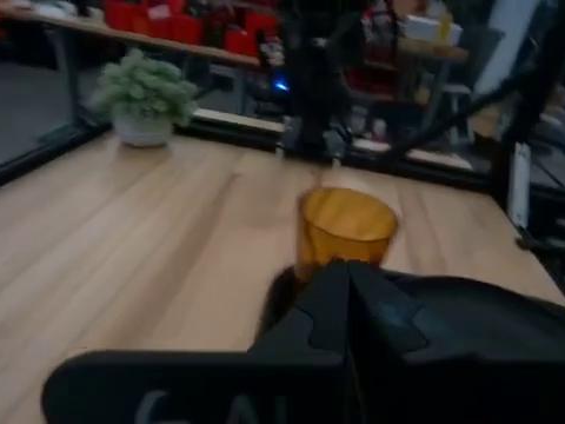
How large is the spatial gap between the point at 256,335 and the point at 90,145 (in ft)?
1.641

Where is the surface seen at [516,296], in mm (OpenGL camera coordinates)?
(250, -90, -385)

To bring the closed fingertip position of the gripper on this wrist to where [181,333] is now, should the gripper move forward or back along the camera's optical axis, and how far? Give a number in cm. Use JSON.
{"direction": "forward", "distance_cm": 24.1}

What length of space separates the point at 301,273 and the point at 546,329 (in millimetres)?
258

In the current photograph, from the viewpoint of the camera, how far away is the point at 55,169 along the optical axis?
58.7 cm

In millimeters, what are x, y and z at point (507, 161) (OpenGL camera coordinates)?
(424, 94, -680)

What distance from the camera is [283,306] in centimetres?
37.2

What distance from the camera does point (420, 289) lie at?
1.289 feet

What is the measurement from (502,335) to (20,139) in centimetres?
320.0

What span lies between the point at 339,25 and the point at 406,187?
0.337m

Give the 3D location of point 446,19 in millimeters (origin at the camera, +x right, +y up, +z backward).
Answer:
(948, 1113, -2123)

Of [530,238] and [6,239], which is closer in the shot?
[6,239]

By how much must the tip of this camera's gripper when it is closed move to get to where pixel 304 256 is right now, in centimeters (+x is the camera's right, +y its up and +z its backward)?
(0.0, -1.9, -22.7)

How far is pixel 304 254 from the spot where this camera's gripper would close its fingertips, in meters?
0.227

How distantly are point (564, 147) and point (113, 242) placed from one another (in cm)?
404.8

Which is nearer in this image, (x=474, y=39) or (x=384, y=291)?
(x=384, y=291)

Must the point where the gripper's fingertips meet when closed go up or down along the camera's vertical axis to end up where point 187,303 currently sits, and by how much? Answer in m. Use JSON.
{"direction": "down", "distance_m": 0.069}

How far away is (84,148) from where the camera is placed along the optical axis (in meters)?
0.664

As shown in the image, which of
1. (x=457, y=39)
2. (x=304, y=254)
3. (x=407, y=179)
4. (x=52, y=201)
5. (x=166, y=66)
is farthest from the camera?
(x=457, y=39)

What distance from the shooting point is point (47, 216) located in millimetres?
481

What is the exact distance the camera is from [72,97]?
3.104 meters

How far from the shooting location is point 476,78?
8.068ft

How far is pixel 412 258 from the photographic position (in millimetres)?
497

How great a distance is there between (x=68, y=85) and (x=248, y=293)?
324.5 centimetres

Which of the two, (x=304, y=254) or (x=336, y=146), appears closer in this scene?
(x=304, y=254)

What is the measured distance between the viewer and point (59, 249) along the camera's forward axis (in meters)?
0.429

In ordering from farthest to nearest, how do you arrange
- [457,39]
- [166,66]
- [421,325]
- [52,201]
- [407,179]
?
[457,39] > [407,179] > [166,66] > [52,201] > [421,325]
